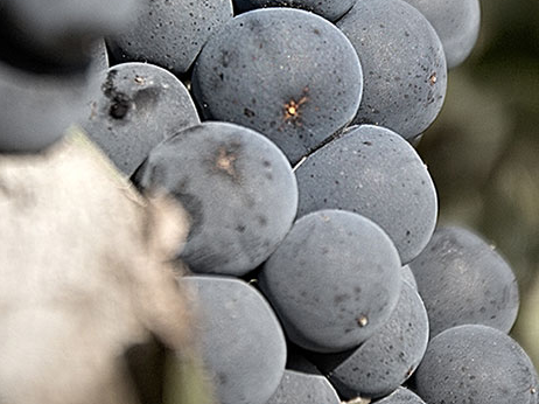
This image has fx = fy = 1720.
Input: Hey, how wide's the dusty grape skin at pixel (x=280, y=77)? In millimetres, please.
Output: 14 millimetres
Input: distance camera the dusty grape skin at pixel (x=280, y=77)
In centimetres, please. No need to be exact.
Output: 15 centimetres
